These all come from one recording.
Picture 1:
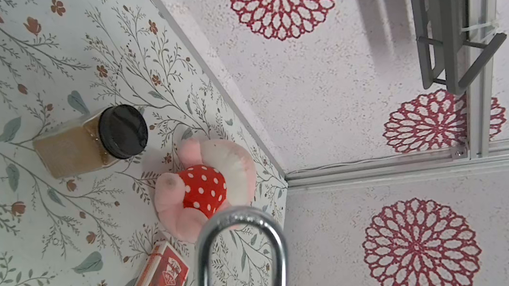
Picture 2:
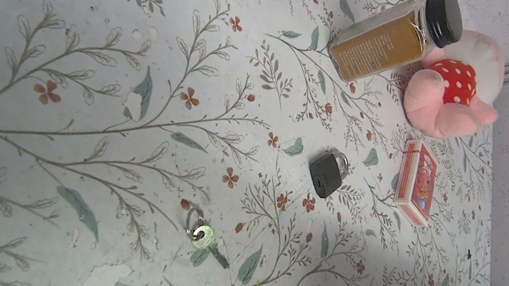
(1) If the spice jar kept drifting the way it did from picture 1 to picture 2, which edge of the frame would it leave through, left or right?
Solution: right
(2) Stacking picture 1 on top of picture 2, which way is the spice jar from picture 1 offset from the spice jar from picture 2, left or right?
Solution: left
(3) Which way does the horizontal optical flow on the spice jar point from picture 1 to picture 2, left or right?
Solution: right
